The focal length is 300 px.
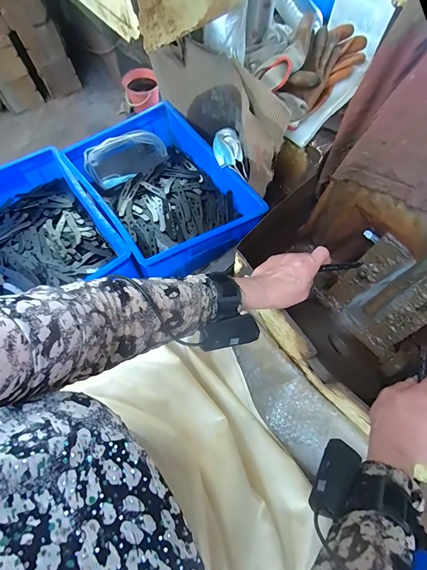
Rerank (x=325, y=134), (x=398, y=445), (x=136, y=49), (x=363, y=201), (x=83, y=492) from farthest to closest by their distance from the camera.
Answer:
(x=136, y=49)
(x=325, y=134)
(x=363, y=201)
(x=398, y=445)
(x=83, y=492)

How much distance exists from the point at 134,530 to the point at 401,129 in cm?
53.3

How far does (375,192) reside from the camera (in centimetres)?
46.5

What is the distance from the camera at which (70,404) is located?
219 millimetres

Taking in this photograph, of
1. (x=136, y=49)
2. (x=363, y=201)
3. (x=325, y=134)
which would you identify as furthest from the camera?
(x=136, y=49)

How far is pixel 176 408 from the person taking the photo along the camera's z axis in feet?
1.683

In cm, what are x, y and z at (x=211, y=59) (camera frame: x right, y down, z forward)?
(-0.4, -42.9, 56.3)

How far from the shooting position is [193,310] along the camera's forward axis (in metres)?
0.337

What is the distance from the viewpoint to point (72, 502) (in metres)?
0.173

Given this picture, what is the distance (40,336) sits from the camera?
21.4cm

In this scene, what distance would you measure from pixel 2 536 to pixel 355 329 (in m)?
0.590

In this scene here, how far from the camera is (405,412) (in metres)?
0.351

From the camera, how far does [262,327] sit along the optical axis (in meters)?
0.569

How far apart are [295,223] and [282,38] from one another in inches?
13.47

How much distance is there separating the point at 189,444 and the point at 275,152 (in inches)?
20.82

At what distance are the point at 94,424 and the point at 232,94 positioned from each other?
621 mm

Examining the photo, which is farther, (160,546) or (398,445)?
(398,445)

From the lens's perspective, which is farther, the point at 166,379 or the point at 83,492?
the point at 166,379

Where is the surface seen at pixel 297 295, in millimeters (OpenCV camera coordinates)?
(118, 14, 417)

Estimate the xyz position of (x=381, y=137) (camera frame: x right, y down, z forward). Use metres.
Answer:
(0.243, -0.214, 0.429)

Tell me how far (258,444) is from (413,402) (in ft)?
0.857

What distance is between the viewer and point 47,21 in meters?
1.640
